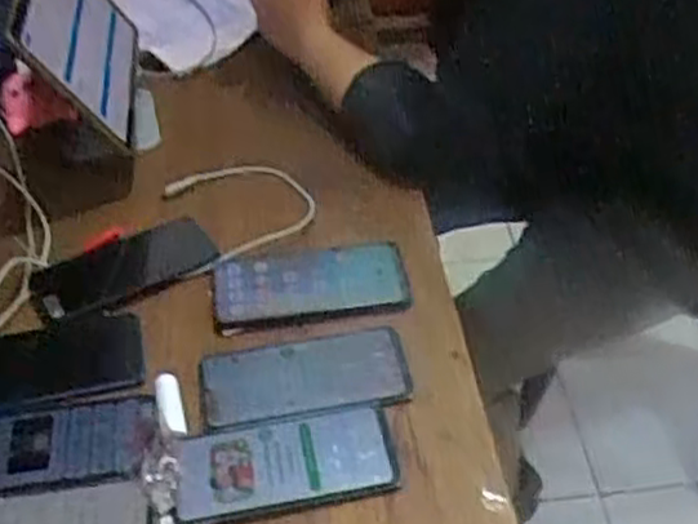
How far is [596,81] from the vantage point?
39.77 inches

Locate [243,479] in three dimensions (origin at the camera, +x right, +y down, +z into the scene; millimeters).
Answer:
(-77, 158, 645)

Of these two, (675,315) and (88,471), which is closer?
(88,471)

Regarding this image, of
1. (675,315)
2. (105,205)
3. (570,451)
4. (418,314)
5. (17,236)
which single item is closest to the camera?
(418,314)

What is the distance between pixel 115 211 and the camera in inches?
39.24

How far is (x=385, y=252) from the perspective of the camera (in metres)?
0.794

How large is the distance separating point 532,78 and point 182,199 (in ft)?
1.355

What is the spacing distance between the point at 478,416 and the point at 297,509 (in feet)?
0.541

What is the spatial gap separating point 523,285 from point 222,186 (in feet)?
1.432

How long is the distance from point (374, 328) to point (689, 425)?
0.851 metres

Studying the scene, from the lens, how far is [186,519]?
2.045 feet

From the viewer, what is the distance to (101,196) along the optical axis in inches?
39.37

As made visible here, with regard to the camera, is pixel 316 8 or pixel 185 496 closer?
pixel 185 496

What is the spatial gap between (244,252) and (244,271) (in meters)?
0.037

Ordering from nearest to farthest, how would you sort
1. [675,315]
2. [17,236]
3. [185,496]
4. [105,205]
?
[185,496]
[17,236]
[105,205]
[675,315]

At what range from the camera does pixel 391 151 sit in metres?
1.175

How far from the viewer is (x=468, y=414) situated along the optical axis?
0.697 m

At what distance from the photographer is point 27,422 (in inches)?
26.91

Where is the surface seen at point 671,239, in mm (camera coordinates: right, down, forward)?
(440, -31, 1211)

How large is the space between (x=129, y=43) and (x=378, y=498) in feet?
1.912

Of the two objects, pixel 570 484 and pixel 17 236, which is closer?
pixel 17 236

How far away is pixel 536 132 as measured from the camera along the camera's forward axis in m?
1.154

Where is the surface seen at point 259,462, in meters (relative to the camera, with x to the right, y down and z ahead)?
(-0.066, 0.149, 0.658)
